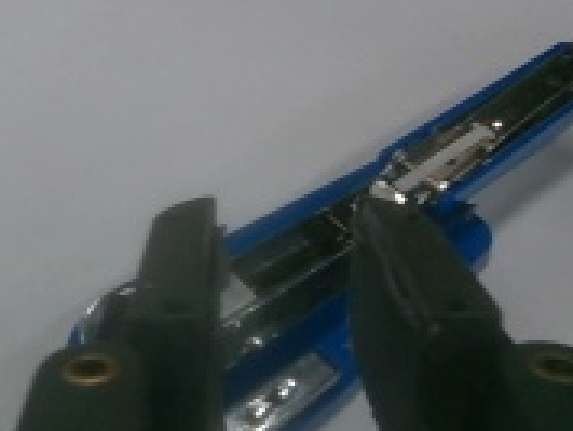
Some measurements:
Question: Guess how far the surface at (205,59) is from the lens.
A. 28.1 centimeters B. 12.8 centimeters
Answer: A

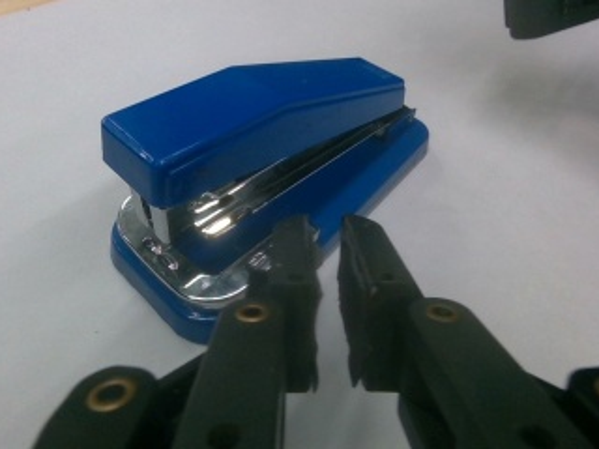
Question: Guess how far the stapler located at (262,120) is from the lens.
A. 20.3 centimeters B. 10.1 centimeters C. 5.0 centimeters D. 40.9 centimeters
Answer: B

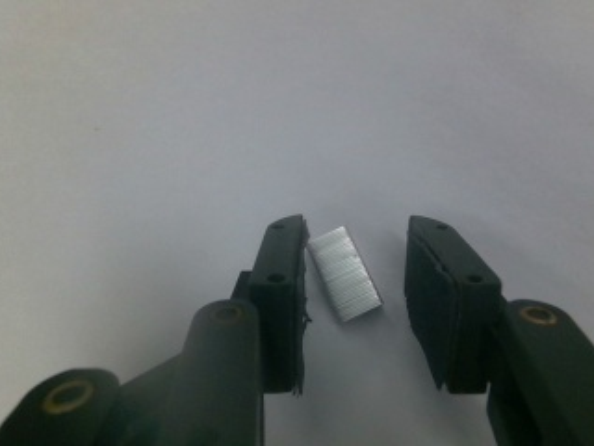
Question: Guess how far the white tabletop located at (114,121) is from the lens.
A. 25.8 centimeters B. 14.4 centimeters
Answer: B

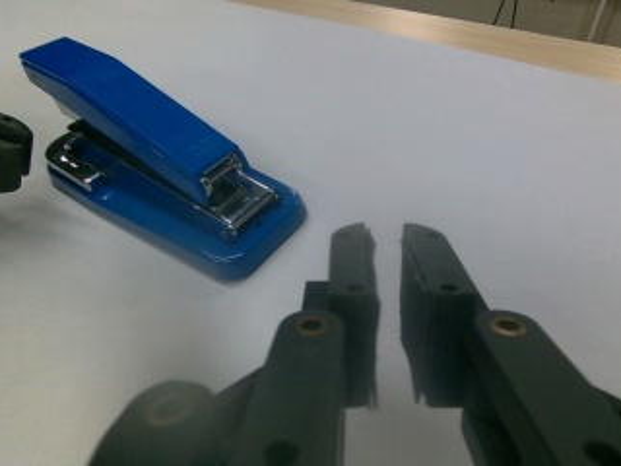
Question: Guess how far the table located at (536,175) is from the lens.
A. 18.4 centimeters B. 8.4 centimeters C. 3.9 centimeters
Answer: A

